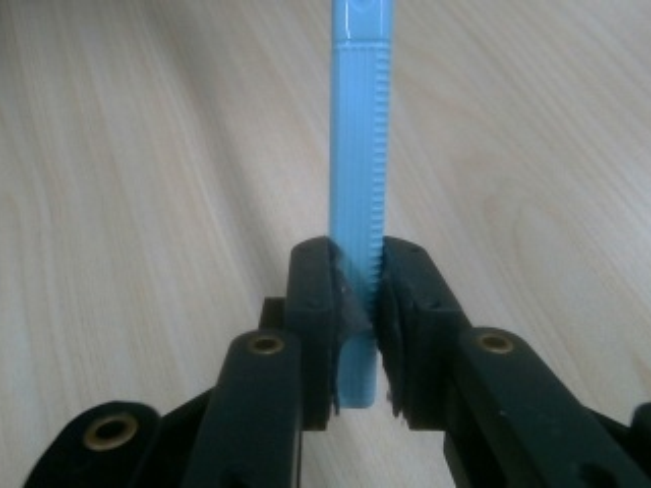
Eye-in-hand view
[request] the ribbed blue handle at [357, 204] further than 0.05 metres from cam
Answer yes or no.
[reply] yes
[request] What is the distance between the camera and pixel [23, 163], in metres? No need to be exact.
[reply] 0.18 metres
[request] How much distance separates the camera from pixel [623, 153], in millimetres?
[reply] 205 millimetres
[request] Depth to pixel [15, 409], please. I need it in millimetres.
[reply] 139 millimetres
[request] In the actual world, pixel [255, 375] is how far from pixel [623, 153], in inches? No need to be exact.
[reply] 8 inches
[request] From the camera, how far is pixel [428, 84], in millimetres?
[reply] 216 millimetres
